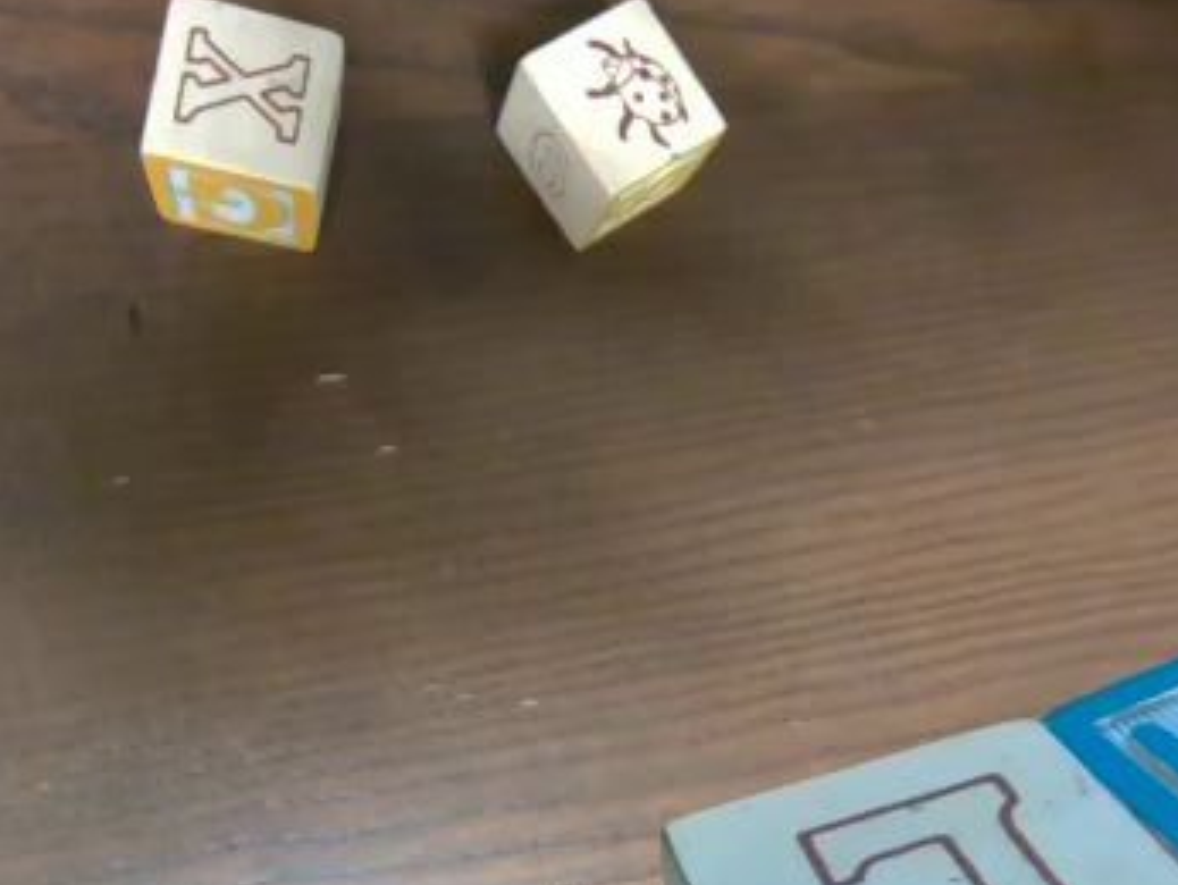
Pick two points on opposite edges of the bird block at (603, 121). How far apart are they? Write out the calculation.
Actual span ≈ 3.8 cm
Edges: (524, 174), (685, 67)
Span in pixels = √((685 − 524)² + (174 − 67)²) = 193 px
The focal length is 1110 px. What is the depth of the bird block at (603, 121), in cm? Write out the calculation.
Depth = focal length × actual span ÷ span in pixels = 1110 × 3.8 ÷ 193 = 21.9 cm
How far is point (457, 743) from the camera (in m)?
0.220
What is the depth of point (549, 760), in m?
0.224
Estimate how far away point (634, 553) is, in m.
0.232
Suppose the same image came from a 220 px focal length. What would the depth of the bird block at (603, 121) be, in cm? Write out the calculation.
Depth = focal length × actual span ÷ span in pixels = 220 × 3.8 ÷ 193 = 4.3 cm
